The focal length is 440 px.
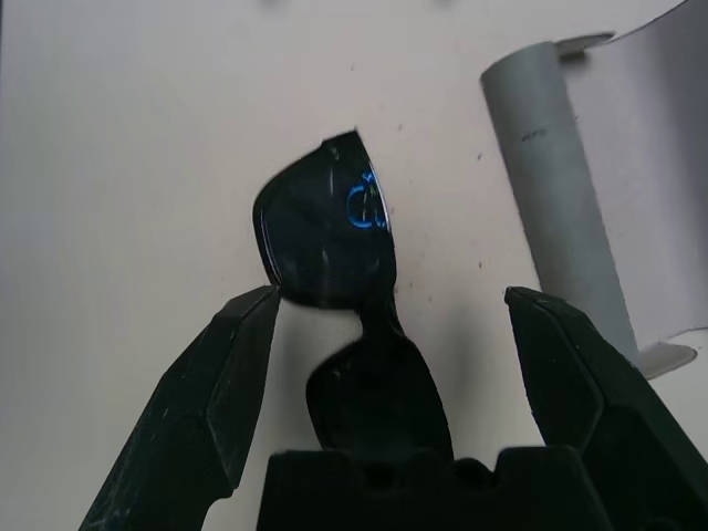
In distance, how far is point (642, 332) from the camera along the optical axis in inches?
8.42

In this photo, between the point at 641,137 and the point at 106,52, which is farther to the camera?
the point at 641,137

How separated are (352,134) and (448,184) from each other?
4.8 centimetres

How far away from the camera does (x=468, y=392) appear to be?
0.195 m

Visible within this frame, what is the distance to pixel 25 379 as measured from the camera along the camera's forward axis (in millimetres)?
155

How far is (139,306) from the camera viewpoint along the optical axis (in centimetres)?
16.4

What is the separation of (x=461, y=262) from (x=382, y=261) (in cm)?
4.7

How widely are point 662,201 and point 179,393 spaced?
23.9cm

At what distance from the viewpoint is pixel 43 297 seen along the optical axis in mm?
156

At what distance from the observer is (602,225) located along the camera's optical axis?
180 mm

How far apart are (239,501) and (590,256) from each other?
17.4cm

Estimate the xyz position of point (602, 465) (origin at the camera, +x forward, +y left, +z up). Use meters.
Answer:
(0.080, -0.047, -0.037)

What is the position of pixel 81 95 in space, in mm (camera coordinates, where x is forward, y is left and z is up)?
(157, 97, 62)

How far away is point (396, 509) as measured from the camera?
0.178 ft

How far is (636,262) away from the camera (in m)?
0.213

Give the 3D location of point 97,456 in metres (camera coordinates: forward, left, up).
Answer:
(0.161, 0.093, -0.071)

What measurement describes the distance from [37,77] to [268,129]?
82 millimetres

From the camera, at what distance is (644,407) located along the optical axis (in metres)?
0.074

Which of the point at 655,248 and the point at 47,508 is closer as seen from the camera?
the point at 47,508

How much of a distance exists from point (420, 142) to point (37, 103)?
146mm

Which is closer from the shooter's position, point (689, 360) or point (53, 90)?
point (53, 90)
